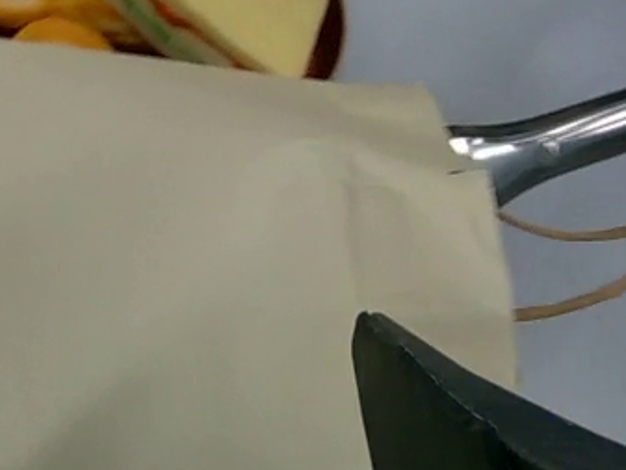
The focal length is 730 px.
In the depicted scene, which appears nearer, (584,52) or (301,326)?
(301,326)

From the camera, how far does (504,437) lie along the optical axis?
3.51 inches

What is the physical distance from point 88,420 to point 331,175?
12.7 centimetres

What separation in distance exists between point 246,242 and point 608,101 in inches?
6.87

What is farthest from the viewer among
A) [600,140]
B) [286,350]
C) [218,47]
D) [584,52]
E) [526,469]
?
[584,52]

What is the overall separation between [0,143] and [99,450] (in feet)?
0.379

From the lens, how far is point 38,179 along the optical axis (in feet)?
0.828

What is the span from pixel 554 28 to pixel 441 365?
0.586 m

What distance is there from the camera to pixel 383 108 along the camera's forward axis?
0.309 metres

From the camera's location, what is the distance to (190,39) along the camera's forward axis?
1.332ft

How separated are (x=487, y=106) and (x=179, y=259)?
36.5 centimetres

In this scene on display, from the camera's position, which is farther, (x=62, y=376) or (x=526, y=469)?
(x=62, y=376)

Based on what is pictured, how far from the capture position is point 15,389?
221 mm

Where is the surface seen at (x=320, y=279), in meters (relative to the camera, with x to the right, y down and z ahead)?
(0.002, 0.016, 0.267)

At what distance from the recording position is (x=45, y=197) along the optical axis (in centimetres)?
25.1

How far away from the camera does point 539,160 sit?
31.7cm

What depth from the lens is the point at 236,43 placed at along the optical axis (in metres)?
0.394

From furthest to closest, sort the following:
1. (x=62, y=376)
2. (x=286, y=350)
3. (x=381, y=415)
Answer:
(x=286, y=350) → (x=62, y=376) → (x=381, y=415)

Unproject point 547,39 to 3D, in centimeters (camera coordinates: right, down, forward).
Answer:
(19.4, -16.4, 62.7)

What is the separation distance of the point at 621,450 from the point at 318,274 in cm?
18.2

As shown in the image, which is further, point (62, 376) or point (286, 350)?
point (286, 350)

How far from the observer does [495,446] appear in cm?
8.6

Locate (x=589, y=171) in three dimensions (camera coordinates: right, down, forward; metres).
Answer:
(0.203, -0.048, 0.565)
